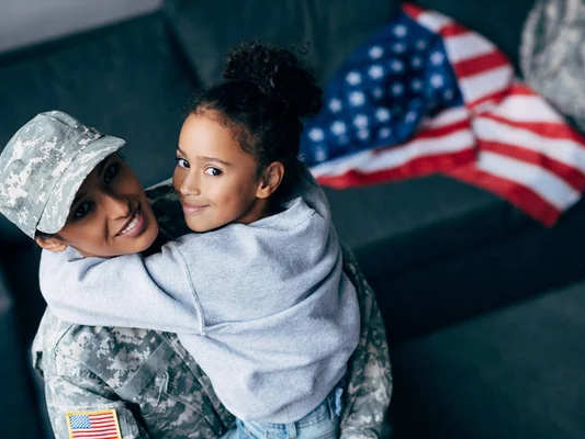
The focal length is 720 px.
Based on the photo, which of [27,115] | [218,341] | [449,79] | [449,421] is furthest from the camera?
[449,79]

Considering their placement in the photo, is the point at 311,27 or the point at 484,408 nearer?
the point at 484,408

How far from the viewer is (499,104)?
251 cm

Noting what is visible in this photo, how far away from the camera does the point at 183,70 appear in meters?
2.31

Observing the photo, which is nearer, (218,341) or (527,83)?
(218,341)

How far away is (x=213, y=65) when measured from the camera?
7.66 ft

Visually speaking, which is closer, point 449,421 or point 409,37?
point 449,421

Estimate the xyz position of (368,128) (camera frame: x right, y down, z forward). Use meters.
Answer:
(0.24, -0.29, 2.32)

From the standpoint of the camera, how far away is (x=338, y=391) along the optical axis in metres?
1.28

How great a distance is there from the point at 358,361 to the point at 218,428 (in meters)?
0.28

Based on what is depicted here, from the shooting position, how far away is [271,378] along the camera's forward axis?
1161mm

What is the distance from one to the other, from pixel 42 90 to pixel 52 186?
1.22 meters

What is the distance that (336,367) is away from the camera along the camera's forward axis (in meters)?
1.24

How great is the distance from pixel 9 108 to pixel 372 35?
122 centimetres

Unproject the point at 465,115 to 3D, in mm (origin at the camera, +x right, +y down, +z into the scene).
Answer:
(583, -349, 2421)

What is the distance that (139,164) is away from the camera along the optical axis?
2132 mm

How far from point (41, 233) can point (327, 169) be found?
135 centimetres

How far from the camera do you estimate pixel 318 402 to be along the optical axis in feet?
4.05

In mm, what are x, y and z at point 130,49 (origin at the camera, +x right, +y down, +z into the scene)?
(-506, -528, 2229)

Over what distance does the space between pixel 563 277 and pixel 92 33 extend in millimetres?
1763

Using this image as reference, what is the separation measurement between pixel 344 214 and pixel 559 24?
1113 mm

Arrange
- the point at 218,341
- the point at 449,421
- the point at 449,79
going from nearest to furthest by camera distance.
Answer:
1. the point at 218,341
2. the point at 449,421
3. the point at 449,79

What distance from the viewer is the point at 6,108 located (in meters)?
2.05
